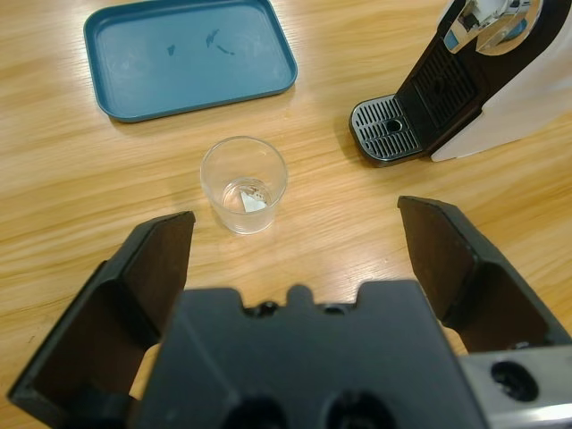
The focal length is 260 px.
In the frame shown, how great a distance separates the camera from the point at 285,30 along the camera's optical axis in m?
0.369

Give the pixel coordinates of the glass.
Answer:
(243,184)

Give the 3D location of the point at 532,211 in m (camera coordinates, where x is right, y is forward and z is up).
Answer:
(0.327, 0.356, 0.028)

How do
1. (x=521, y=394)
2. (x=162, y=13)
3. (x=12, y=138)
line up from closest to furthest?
1. (x=521, y=394)
2. (x=12, y=138)
3. (x=162, y=13)

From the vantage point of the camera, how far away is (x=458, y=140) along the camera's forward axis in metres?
0.296

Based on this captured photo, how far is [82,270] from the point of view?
260 mm

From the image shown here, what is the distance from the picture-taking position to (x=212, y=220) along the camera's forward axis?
0.291m

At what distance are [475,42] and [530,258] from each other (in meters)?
0.273

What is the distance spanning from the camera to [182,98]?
1.043ft

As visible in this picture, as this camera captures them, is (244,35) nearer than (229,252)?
No

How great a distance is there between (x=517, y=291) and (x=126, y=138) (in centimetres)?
35.8

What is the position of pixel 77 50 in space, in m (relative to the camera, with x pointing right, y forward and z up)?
(-0.263, 0.315, 0.222)

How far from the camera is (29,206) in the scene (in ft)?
0.874

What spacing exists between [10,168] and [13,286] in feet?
0.414

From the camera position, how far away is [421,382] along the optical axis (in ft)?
0.135

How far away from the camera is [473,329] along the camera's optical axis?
0.262ft

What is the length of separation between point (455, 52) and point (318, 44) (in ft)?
0.693

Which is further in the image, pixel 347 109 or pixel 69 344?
pixel 347 109
